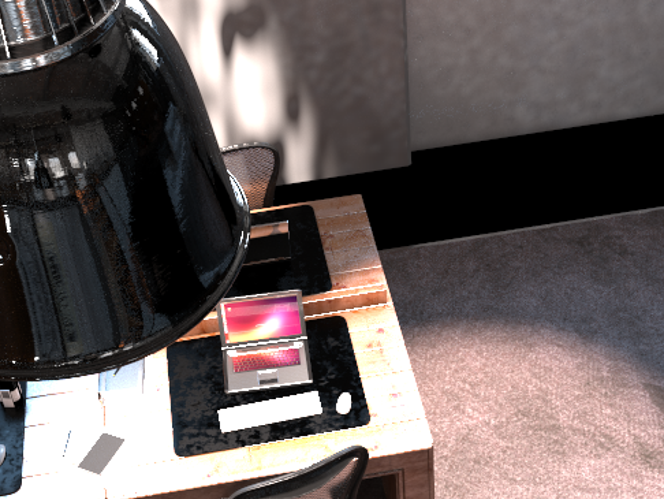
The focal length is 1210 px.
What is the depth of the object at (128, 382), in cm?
545.9
